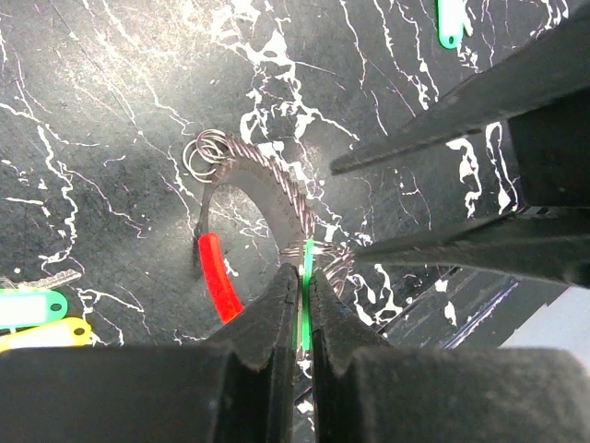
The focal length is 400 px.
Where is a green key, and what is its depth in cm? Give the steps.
Position in the image: (2, 308)
Edges: (15, 289), (15, 328)
Span in the image = 328 - 289 = 39 px
Actual span ≈ 2.3 cm
Distance from the camera = focal length × actual span / span in the image = 400 × 2.3 / 39 = 23.6 cm
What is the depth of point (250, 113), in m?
0.262
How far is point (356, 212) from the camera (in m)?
0.314
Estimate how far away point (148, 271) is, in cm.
25.8
